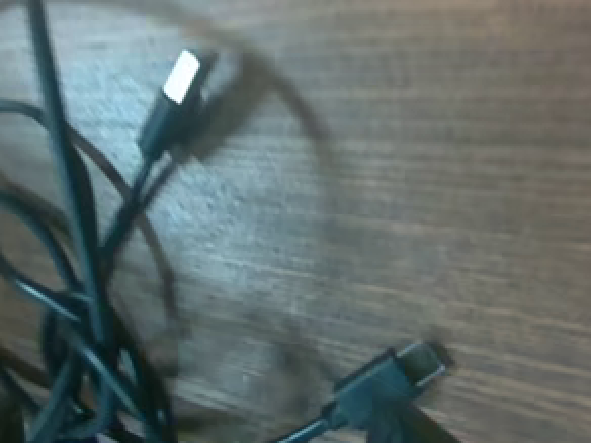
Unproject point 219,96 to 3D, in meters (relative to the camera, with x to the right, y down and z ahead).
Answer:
(-0.020, -0.032, 0.167)

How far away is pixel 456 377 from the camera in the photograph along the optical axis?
0.141 metres

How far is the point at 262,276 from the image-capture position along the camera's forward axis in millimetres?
160

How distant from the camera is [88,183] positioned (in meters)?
0.184

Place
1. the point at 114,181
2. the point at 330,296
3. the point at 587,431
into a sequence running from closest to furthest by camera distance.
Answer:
the point at 587,431, the point at 330,296, the point at 114,181

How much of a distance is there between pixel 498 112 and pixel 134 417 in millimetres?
110

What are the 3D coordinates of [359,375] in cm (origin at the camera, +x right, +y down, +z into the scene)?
(1.3, 3.3, 14.8)

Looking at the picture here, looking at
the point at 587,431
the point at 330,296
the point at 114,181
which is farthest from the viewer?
the point at 114,181

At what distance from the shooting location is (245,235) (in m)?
0.162

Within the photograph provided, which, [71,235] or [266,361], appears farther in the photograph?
[71,235]

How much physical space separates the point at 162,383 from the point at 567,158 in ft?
0.356

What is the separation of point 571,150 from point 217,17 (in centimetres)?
9.0

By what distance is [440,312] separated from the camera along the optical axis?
0.468 feet

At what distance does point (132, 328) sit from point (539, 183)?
106 millimetres

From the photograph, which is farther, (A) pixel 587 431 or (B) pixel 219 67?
(B) pixel 219 67

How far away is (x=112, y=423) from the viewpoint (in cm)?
17.1

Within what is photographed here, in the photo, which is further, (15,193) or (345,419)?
(15,193)

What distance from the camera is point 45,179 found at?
0.627 ft

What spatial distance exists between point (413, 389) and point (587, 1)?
8.5 centimetres

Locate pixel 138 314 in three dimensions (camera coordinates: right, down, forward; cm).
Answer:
(-4.3, 2.5, 17.4)

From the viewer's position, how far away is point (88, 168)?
18.5 centimetres

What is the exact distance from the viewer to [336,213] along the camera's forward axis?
15.3 cm

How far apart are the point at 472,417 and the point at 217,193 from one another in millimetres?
77
